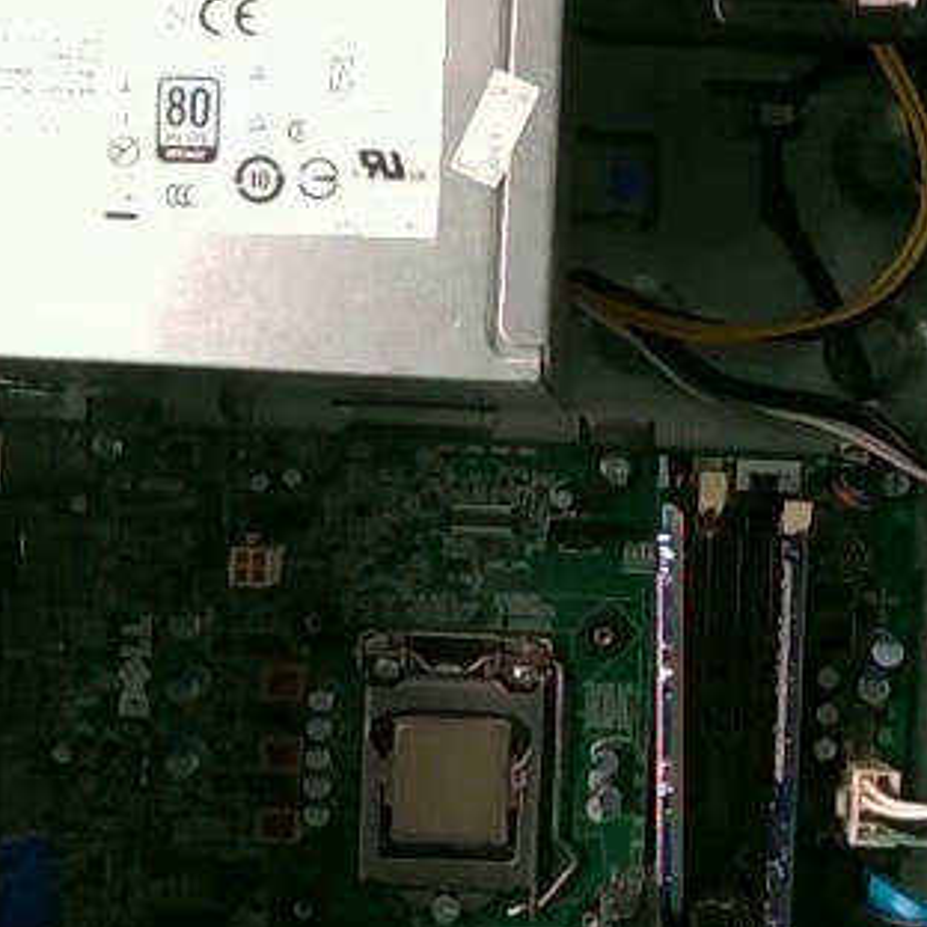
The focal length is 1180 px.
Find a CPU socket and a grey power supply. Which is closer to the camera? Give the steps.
CPU socket: pixel (459, 705), depth ≈ 30.2 cm
Grey power supply: pixel (87, 75), depth ≈ 16.3 cm
Comparison: 16.3 < 30.2
Answer: grey power supply
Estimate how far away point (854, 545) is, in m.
0.306
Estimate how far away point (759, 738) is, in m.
0.296
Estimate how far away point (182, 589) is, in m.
0.305
